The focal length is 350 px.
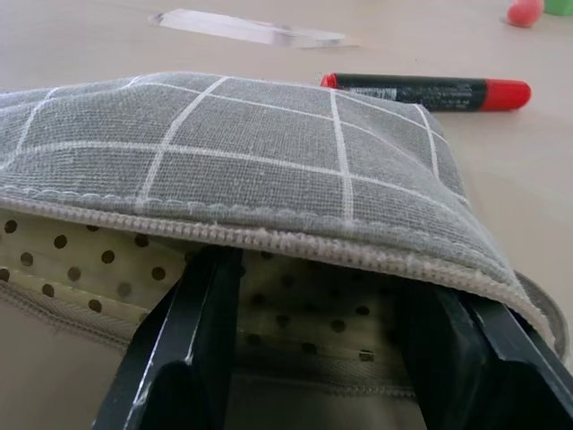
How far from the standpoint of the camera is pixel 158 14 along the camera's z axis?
32.6cm

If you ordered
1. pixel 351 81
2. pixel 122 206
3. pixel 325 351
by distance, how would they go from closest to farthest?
1. pixel 122 206
2. pixel 325 351
3. pixel 351 81

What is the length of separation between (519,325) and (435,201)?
0.026m

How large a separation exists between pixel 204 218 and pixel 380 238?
29 mm

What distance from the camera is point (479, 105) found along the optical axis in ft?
0.705

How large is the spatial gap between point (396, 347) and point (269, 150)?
56 mm

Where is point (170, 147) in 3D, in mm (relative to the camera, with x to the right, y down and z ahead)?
(-22, -14, 71)

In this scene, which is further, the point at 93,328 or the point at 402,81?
the point at 402,81

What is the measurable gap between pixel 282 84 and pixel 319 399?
9.6cm

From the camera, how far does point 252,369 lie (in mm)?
84

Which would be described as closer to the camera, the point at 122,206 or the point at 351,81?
the point at 122,206

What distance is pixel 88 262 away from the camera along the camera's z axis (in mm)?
93

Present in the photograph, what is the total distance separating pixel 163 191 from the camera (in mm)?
62

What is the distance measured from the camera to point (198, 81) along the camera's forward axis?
10.2cm

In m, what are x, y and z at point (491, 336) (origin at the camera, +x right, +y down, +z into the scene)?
(0.033, 0.019, 0.055)

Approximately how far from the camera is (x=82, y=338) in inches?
3.87

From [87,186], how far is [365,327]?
2.74 inches

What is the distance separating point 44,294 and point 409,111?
0.427ft

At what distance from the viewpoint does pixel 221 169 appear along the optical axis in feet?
0.217

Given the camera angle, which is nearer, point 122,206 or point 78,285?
point 122,206

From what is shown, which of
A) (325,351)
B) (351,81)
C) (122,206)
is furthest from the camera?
(351,81)

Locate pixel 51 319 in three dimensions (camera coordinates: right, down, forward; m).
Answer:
(-0.064, 0.029, 0.097)

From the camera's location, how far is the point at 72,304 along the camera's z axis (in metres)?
0.086
